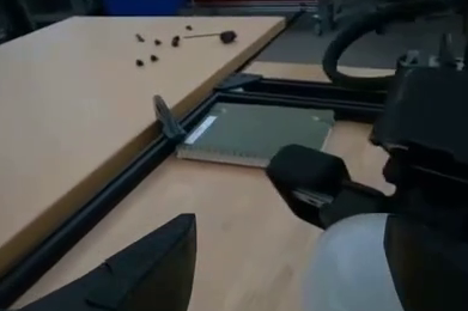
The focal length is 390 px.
Counting only the direction the gripper points, the bulb seen at (359,292) is ahead of the jaw tips by 2.7cm.
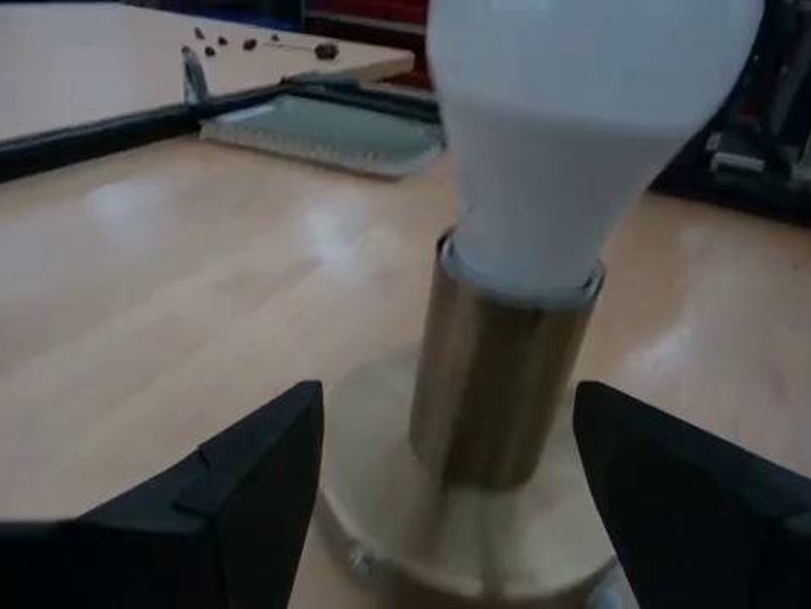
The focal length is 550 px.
Counting only the direction the gripper points, the round brass base disc seen at (462,533) is ahead of the jaw tips by 1.7cm.
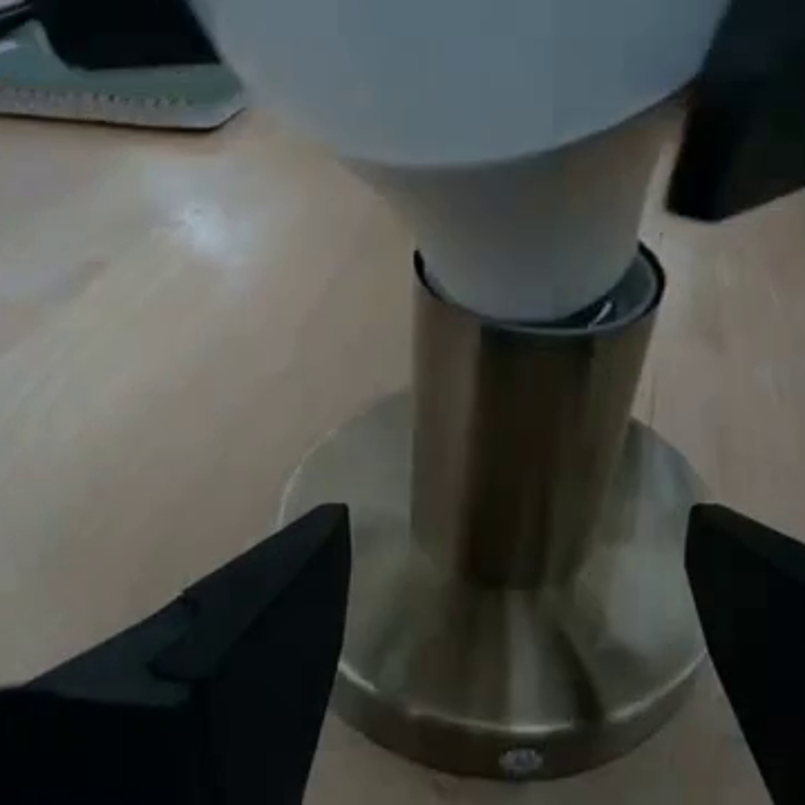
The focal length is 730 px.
Counting only the direction the gripper points, the brushed-metal socket seen at (517,448) is ahead of the jaw tips by 1.7cm.
